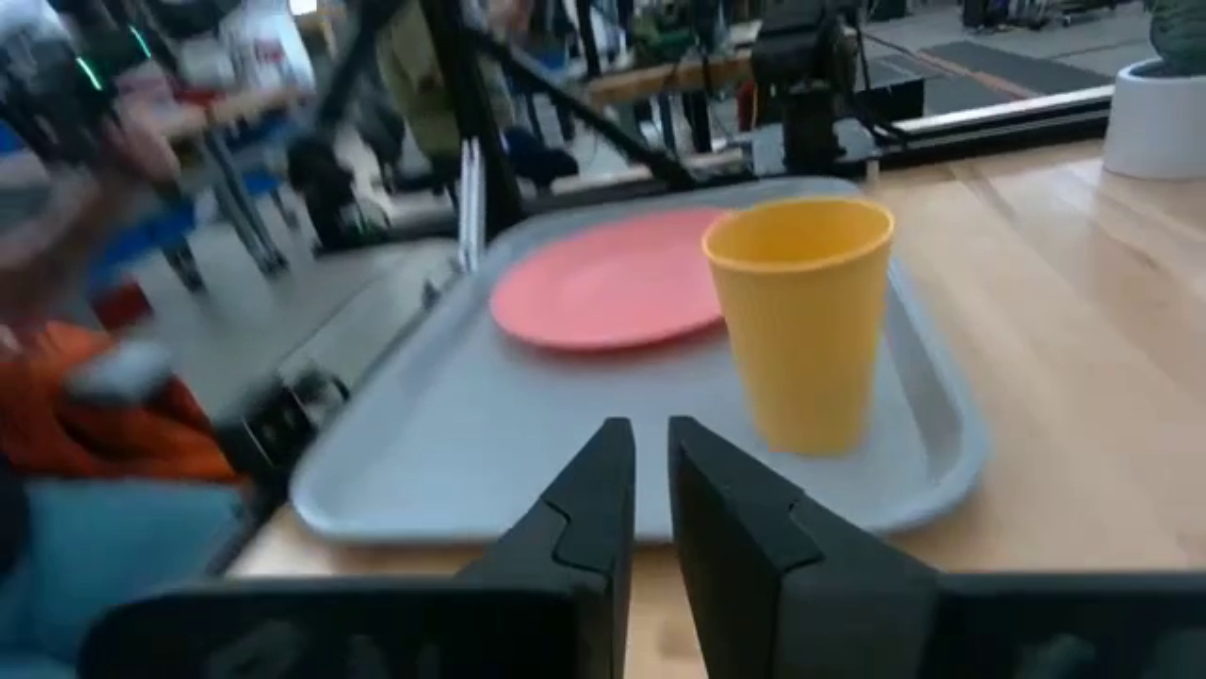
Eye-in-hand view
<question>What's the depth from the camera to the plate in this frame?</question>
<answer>The camera is 51.2 centimetres from the plate.</answer>
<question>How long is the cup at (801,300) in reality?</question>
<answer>I'd say 12.3 centimetres.</answer>
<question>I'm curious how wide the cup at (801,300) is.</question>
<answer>6.4 centimetres or so.</answer>
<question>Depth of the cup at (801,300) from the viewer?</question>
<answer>The depth is 24.7 centimetres.</answer>
